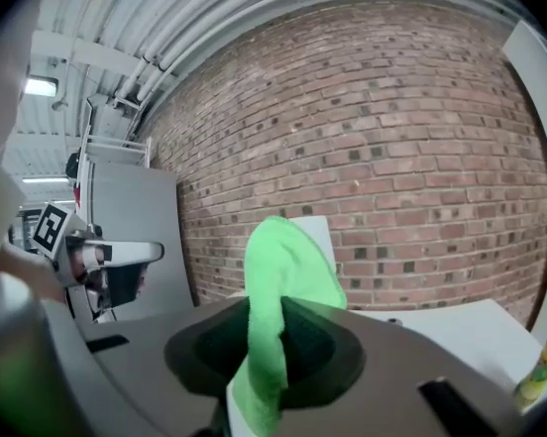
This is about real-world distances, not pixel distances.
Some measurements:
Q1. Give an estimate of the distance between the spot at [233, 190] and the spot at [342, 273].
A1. 61.7 centimeters

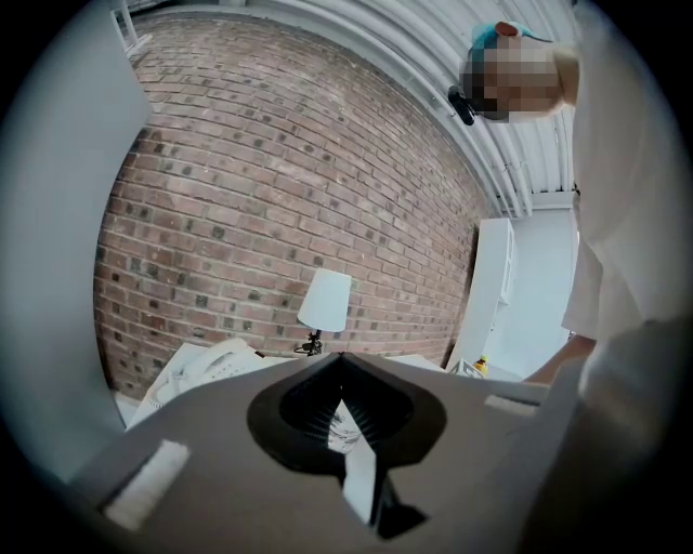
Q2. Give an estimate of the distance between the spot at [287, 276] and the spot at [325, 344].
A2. 34.1 centimeters

